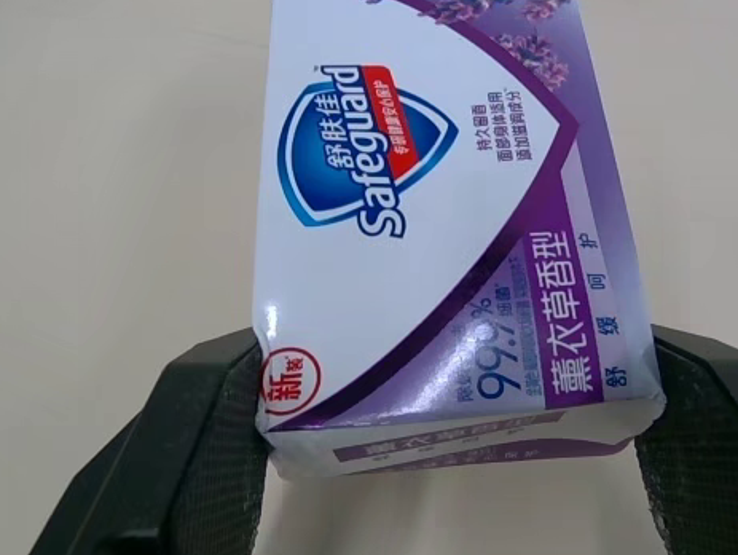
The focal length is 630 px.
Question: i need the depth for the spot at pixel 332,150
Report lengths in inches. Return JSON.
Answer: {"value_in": 4.0}

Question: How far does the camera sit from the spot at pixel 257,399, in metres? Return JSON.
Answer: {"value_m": 0.083}

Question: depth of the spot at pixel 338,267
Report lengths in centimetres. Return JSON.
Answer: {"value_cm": 9.0}

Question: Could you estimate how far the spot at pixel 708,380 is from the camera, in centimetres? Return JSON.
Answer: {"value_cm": 7.1}

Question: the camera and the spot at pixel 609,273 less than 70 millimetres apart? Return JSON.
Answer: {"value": false}

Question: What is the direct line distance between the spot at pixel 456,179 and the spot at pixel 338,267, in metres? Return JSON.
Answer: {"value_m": 0.023}

